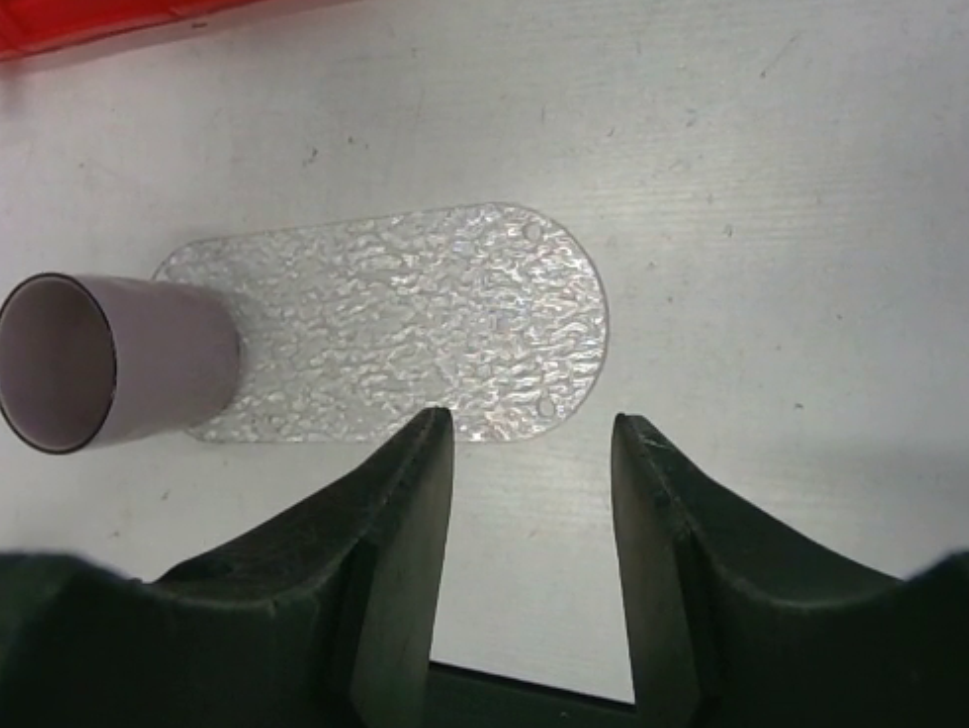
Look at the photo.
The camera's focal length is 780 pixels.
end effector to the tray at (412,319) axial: 18.0 cm.
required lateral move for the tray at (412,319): Left.
